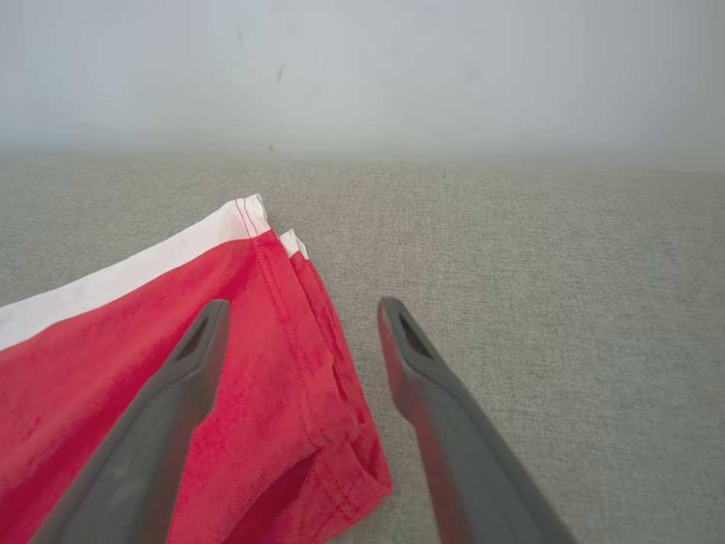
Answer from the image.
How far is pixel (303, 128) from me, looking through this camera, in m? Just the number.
0.406

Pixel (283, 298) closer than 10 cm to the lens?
no

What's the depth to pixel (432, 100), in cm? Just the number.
37.2

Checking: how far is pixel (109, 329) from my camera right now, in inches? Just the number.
7.0

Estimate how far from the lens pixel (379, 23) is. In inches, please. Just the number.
12.9

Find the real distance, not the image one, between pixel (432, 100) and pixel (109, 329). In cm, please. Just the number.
33.8

